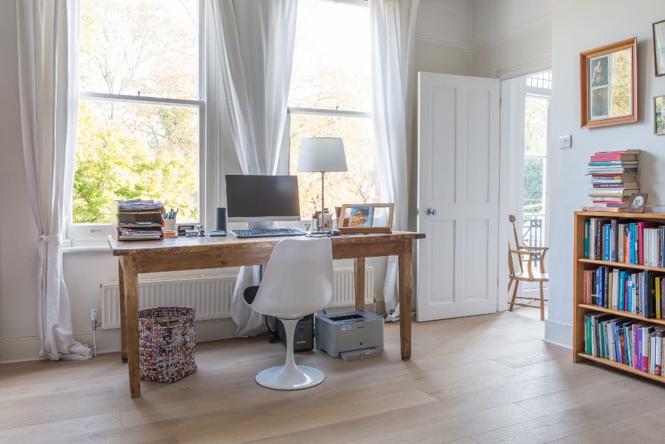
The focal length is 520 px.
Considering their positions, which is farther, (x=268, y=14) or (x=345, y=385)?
(x=268, y=14)

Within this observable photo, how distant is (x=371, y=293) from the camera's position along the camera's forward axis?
4.34 metres

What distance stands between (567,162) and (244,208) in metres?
2.22

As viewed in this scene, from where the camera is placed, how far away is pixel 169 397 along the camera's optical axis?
2.72 meters

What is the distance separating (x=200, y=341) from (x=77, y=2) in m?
2.41

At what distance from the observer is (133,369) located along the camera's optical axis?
271cm

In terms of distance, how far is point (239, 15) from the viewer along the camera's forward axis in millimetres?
3703

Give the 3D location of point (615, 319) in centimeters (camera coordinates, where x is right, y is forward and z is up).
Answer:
(171, 313, -59)

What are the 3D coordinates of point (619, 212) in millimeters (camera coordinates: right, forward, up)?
(1658, 2984, 56)

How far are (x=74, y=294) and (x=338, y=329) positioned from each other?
178 cm

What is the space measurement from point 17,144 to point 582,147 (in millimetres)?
3655

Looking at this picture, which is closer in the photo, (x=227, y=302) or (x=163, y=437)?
(x=163, y=437)

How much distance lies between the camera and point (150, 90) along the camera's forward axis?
11.9 feet

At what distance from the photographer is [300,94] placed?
412 centimetres

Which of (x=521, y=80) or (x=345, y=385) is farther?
(x=521, y=80)

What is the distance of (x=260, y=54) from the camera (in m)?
3.77

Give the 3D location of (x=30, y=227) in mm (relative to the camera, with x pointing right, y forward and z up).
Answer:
(-1935, 3311, -33)

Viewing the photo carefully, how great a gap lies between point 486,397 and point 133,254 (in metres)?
1.96

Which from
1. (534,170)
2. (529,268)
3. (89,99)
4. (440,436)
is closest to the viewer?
(440,436)

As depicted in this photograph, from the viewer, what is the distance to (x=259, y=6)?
3.74 metres

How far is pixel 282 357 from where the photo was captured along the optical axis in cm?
337

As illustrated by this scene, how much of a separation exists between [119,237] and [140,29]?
61.9 inches

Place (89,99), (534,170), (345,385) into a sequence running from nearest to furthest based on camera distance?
1. (345,385)
2. (89,99)
3. (534,170)
